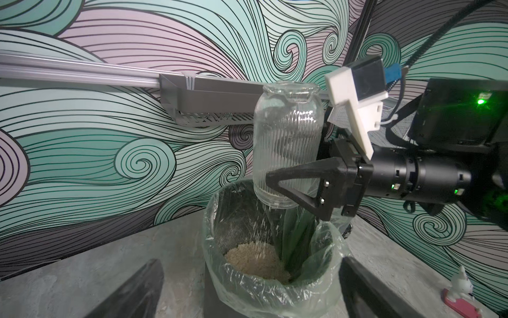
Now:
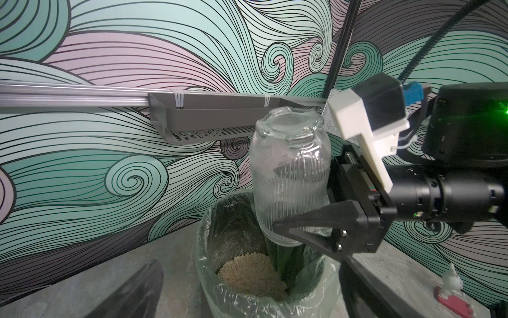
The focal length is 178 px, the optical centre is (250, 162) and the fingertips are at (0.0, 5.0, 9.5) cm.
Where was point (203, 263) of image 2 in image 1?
[209, 242]
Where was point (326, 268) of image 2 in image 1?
[334, 256]
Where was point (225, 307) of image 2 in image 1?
[231, 286]
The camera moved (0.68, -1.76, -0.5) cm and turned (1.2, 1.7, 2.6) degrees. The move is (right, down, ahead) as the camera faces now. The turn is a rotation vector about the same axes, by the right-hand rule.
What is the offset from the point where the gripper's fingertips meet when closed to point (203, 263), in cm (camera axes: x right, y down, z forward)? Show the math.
Same point in image 1: (209, 242)
Lens distortion: small, but non-square pixels can throw off triangulation
Depth by eye ≈ 23.5 cm
Right of the camera ≈ -6.3 cm
Down from the camera ≈ 12.4 cm
From the fingertips = (right, down, depth) - fingertips = (-6.3, 12.4, 23.5) - (0.0, 5.0, 9.5) = (-6.3, 7.4, 14.0) cm
Between the fingers? no
